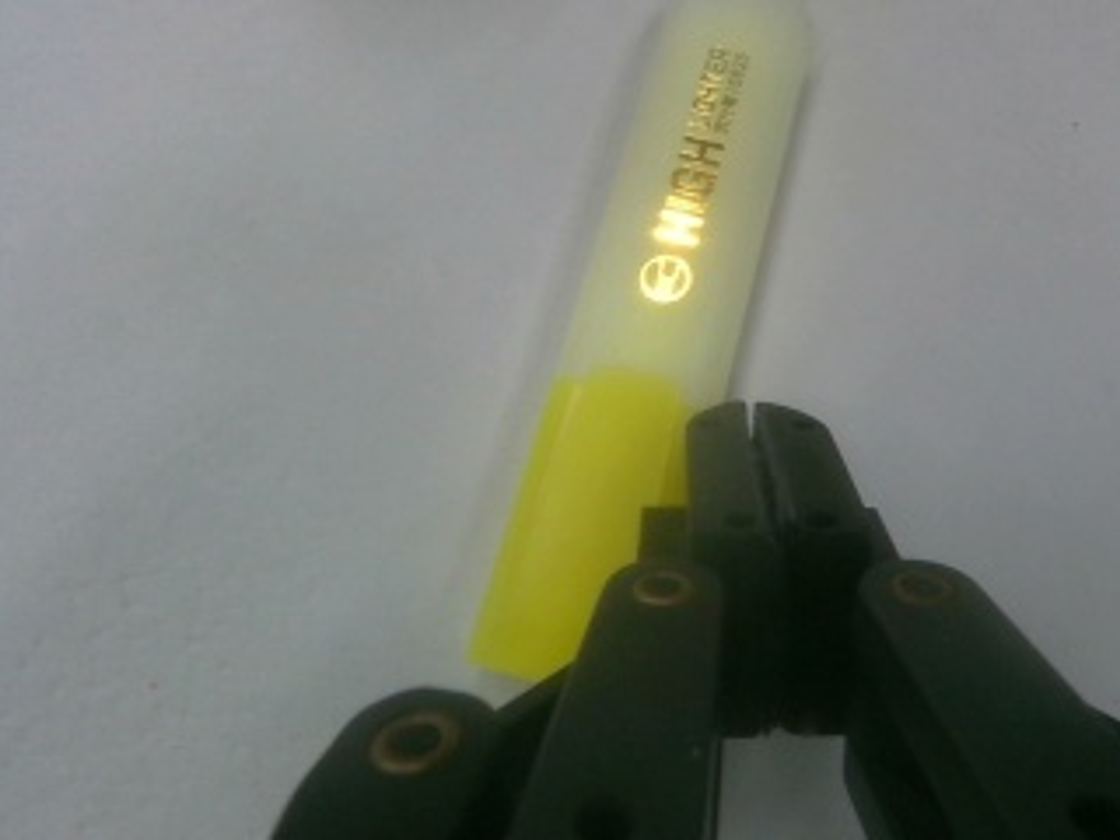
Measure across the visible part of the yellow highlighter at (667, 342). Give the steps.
Actual span ≈ 2.6 cm
Edge pixels: (575, 314), (729, 362)
Span in the image = √((729 - 575)² + (362 - 314)²) = 161 px
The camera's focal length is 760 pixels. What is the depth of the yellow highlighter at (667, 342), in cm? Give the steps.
Distance = focal length × actual span / span in the image = 760 × 2.6 / 161 = 12.3 cm
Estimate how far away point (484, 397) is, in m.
0.118
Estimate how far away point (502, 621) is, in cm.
10.0
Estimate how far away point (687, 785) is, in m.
0.049
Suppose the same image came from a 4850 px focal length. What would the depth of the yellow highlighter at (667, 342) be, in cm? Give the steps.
Distance = focal length × actual span / span in the image = 4850 × 2.6 / 161 = 78.3 cm
